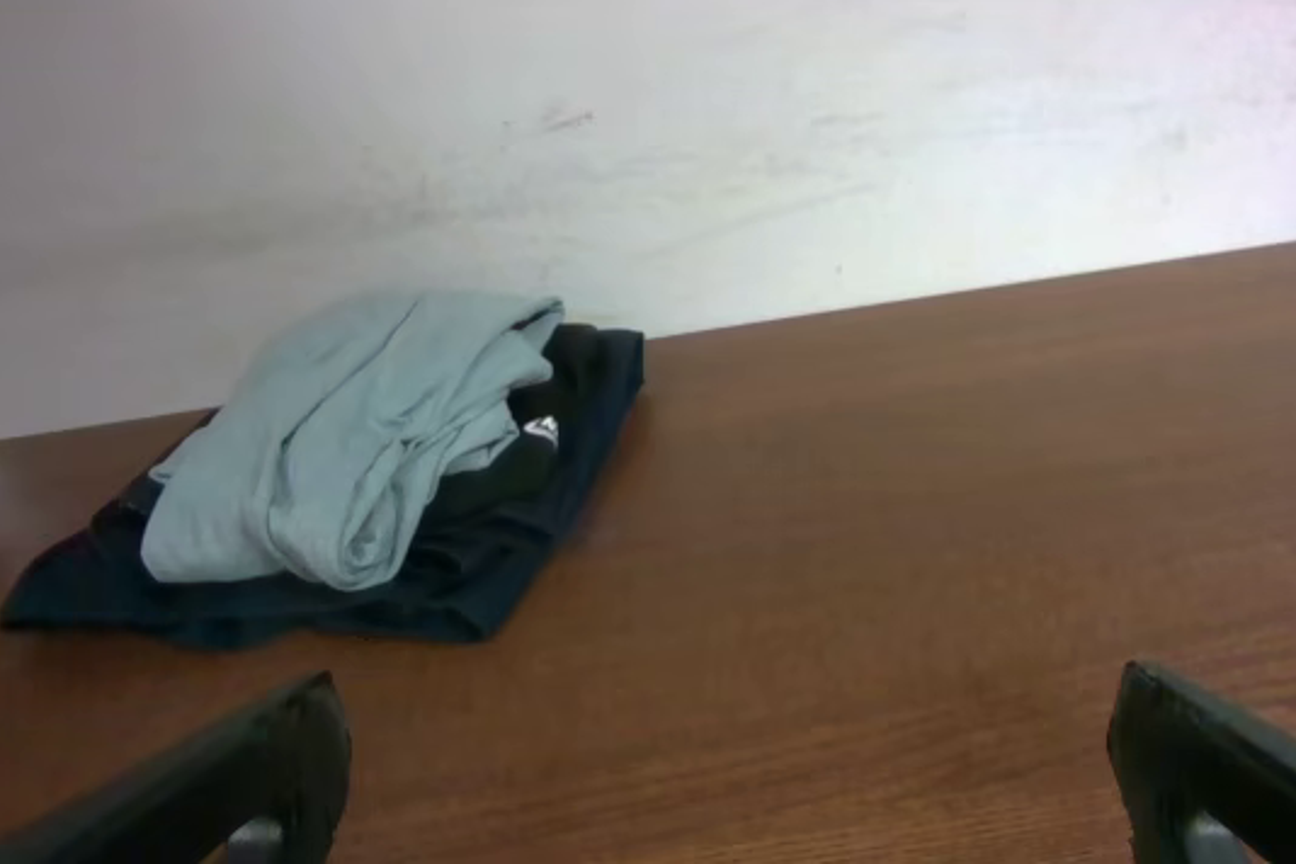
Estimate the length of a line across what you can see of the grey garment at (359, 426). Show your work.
True size ≈ 21.2 cm
Edges: (223, 579), (479, 294)
Apparent size = √((479 - 223)² + (579 - 294)²) = 383 px
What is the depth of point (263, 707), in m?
0.080
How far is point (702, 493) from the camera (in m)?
0.432
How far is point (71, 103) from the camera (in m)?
0.510
